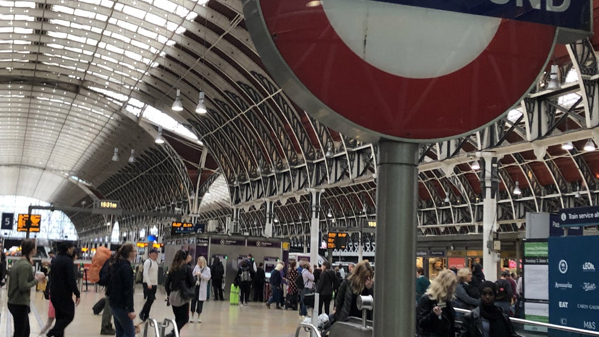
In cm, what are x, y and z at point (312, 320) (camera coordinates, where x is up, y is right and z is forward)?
(-178, 15, 980)

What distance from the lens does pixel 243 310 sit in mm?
25794

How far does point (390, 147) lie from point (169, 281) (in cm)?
1135

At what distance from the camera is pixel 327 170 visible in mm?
39312

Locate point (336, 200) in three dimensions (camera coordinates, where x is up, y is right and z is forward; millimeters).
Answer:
(-2357, 2699, 60646)

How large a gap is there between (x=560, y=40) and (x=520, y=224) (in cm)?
4952

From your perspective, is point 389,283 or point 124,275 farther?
point 124,275

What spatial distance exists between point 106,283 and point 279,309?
15547mm

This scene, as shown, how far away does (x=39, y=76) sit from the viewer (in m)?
52.2

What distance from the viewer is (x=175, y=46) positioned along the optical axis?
40.0 metres

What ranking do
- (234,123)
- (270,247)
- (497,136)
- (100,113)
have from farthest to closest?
(100,113), (234,123), (270,247), (497,136)

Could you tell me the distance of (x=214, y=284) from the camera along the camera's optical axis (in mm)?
30313

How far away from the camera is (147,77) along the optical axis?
4586 centimetres

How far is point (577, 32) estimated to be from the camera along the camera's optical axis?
6.77 ft

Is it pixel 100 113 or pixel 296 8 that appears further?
pixel 100 113

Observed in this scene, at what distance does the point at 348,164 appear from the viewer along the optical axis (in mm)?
37212

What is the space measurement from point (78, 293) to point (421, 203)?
1872 inches

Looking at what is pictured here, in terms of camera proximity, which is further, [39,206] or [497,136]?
[39,206]

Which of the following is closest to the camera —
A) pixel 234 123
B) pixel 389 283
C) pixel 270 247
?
pixel 389 283

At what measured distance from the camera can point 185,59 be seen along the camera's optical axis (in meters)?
40.7

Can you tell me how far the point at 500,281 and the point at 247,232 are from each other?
166 feet

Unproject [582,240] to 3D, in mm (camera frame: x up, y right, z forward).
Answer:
(-968, 3792, 11338)

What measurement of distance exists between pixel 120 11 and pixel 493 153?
19.4 meters
